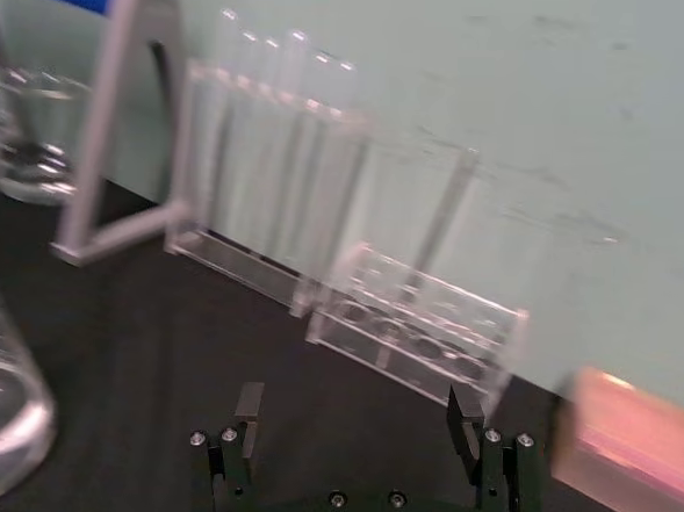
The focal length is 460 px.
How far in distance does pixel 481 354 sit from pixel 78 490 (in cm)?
32.8

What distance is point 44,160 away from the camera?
0.465 meters

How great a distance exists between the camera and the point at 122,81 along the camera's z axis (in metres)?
0.370

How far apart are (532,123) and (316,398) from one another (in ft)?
0.886

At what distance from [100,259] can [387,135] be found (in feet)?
0.939

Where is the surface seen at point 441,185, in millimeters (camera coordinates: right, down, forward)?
(88, -62, 404)

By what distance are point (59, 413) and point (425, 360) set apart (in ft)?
0.915

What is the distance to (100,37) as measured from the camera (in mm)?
513

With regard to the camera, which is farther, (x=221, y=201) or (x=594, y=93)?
(x=221, y=201)

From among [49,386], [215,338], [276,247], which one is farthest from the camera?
[276,247]

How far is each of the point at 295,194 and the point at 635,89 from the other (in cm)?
29.6

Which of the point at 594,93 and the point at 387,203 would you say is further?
the point at 387,203

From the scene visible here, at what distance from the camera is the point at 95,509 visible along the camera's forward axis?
23.6 cm

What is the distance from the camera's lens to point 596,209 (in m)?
0.359

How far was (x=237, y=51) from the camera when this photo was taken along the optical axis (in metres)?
0.387

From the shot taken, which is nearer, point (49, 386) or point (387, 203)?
point (49, 386)

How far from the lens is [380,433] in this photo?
329 mm

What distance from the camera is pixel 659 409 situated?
35.2 centimetres

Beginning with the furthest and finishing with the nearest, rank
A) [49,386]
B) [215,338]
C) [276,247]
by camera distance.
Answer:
[276,247] > [215,338] > [49,386]

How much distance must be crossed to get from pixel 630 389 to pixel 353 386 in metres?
0.220

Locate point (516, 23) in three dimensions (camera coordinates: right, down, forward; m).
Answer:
(0.130, -0.174, 0.340)

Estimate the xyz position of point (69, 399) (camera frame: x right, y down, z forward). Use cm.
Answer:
(-17.3, 9.1, 28.5)

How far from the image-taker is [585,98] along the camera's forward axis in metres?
0.337
